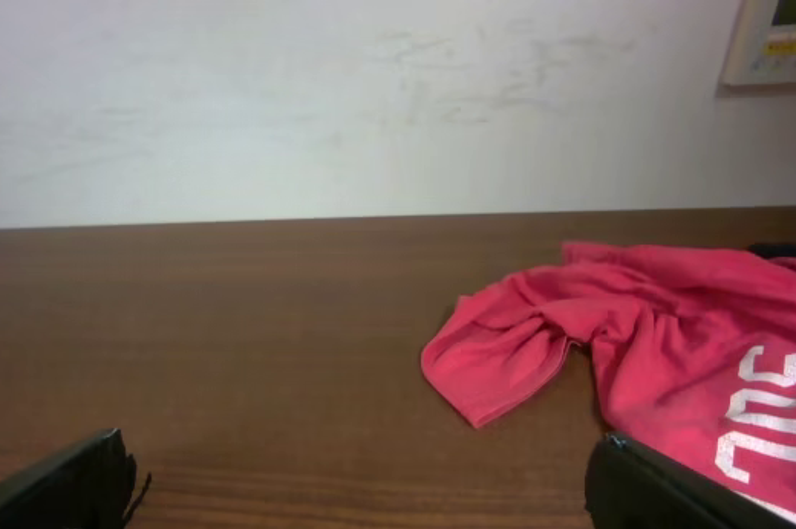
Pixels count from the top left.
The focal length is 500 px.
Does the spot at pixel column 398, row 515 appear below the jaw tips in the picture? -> Yes
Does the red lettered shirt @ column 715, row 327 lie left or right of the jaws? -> Right
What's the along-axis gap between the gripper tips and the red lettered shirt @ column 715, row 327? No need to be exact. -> About 21 centimeters
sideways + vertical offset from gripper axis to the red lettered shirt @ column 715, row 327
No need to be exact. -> 24 centimeters right, then 10 centimeters down
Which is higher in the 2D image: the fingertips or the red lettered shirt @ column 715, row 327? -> The red lettered shirt @ column 715, row 327
